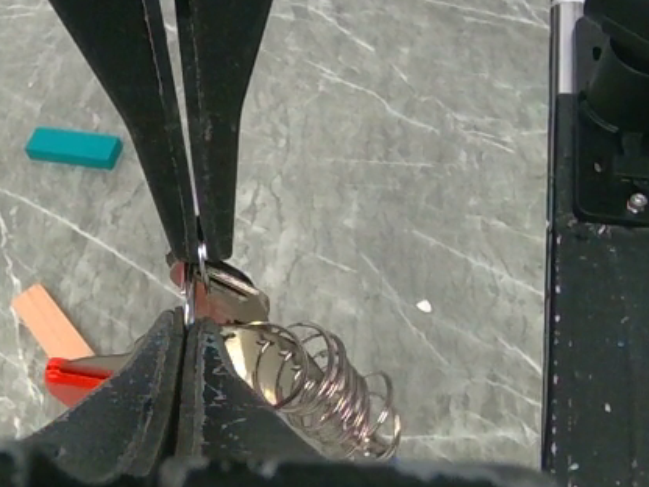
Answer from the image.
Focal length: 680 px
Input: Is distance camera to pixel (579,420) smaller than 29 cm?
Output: No
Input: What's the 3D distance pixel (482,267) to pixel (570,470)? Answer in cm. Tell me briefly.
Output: Around 13.5 cm, point to point.
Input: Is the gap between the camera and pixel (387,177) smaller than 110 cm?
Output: Yes
